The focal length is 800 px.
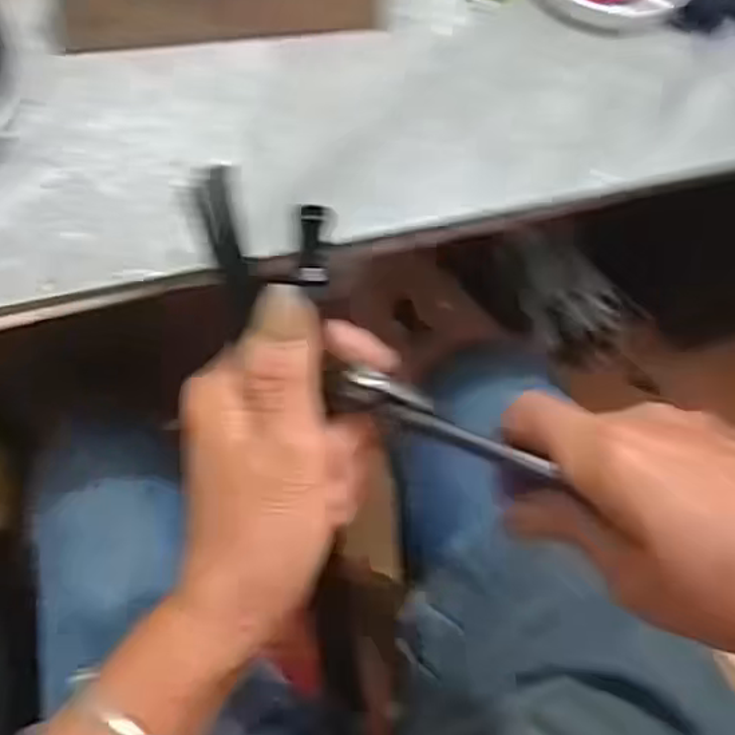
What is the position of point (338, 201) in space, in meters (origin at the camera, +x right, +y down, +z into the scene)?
(-0.017, -0.089, 0.420)

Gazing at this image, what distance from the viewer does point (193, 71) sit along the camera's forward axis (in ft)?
1.35

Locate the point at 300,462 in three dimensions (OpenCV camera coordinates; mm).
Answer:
(-24, 33, 280)

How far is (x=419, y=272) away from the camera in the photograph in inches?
47.85

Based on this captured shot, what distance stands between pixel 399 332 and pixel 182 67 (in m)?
0.84

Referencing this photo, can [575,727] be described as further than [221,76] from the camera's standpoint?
Yes

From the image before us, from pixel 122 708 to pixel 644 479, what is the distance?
191 millimetres

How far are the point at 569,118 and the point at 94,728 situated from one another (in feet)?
1.21

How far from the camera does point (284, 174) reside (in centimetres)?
41.7

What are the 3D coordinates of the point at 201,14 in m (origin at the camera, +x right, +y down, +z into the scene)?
(-0.090, -0.193, 0.411)

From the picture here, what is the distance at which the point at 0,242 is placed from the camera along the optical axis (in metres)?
0.39

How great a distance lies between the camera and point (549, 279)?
4.133 ft

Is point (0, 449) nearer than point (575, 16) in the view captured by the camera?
No

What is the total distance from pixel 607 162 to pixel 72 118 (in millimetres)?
286

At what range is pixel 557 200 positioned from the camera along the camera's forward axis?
41.0cm

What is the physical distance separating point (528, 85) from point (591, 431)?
245mm

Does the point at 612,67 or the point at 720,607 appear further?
the point at 612,67

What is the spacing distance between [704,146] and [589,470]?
0.855 feet

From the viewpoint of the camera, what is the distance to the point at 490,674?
1.658 ft

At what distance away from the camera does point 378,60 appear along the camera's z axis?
0.43m

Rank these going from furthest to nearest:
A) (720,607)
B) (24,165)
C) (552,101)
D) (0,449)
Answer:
(0,449) → (552,101) → (24,165) → (720,607)

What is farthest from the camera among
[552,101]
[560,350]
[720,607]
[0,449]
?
[560,350]

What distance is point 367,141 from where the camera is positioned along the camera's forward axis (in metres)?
0.42
